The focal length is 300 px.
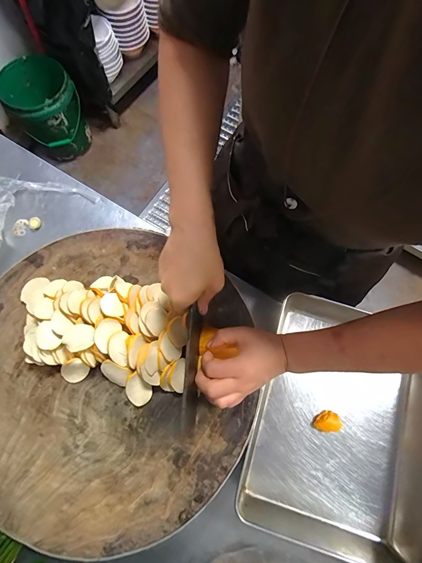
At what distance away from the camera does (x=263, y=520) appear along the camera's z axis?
18.83 inches

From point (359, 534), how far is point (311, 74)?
2.022ft

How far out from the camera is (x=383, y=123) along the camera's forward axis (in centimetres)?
18.7

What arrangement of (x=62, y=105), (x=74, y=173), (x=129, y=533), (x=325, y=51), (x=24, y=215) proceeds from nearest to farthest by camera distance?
(x=325, y=51)
(x=129, y=533)
(x=24, y=215)
(x=62, y=105)
(x=74, y=173)

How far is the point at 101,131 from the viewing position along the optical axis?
1.51 meters

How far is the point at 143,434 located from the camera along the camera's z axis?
441 millimetres

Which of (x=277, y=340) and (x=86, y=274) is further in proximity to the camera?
(x=86, y=274)

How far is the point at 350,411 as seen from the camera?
52.1 cm

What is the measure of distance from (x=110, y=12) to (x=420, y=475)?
180.3 centimetres

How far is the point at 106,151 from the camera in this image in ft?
4.88

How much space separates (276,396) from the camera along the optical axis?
52.6 cm

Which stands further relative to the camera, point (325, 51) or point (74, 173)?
point (74, 173)

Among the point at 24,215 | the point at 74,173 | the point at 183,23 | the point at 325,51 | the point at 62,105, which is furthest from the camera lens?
the point at 74,173

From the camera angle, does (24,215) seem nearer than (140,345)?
No

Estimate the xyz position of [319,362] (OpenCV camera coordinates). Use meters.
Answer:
(0.140, 0.105, 0.391)

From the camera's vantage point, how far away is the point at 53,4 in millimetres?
1031

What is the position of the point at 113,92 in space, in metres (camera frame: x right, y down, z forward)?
(-0.443, -0.860, 1.380)

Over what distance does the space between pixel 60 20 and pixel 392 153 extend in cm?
138.8

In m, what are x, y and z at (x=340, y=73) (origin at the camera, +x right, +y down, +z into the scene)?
(0.083, -0.133, 0.192)

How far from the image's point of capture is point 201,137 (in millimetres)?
329

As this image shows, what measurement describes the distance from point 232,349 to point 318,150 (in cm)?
28.9

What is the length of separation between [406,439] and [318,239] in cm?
37.9

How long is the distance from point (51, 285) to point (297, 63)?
0.45 metres
